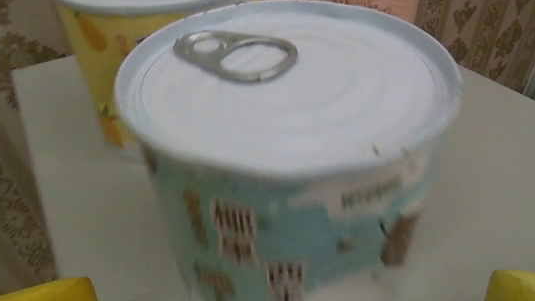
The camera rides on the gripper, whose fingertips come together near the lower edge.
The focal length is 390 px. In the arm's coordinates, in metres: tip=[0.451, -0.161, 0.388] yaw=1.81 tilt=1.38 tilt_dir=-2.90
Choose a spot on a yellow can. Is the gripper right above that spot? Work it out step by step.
Yellow can: pixel (151, 10)
Where the gripper would land: (290, 293)
Offset right in the image ≈ -0.039 m
Offset up in the image ≈ 0.062 m
Image right, in the arm's axes = (cos(yaw), sin(yaw)) = (cos(1.81), sin(1.81)) = (-0.237, 0.972)
Image up, in the arm's axes = (-sin(yaw), cos(yaw)) = (-0.972, -0.237)
Move = offset right * image right + offset up * image up = -0.039 * (-0.237, 0.972) + 0.062 * (-0.972, -0.237) = (-0.051, -0.053) m
Goal = tip + move = (0.451, -0.161) + (-0.051, -0.053) = (0.400, -0.214) m
Distance to move = sqrt((-0.051)^2 + (-0.053)^2) = 0.074 m
Lined up (within 0.02 m)? 0.074 >= 0.02, so no
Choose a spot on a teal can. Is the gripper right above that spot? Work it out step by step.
Teal can: pixel (290, 181)
Where the gripper would land: (290, 293)
Offset right in the image ≈ 0.001 m
Offset up in the image ≈ -0.006 m (measured parallel to the ground, though from here the point appears above the landing spot)
Image right, in the arm's axes = (cos(yaw), sin(yaw)) = (cos(1.81), sin(1.81)) = (-0.237, 0.972)
Image up, in the arm's axes = (-sin(yaw), cos(yaw)) = (-0.972, -0.237)
Move = offset right * image right + offset up * image up = 0.001 * (-0.237, 0.972) + (-0.006) * (-0.972, -0.237) = (0.006, 0.002) m
Goal = tip + move = (0.451, -0.161) + (0.006, 0.002) = (0.457, -0.159) m
Distance to move = sqrt(0.006^2 + 0.002^2) = 0.006 m
Lined up (within 0.02 m)? 0.006 < 0.02, so yes
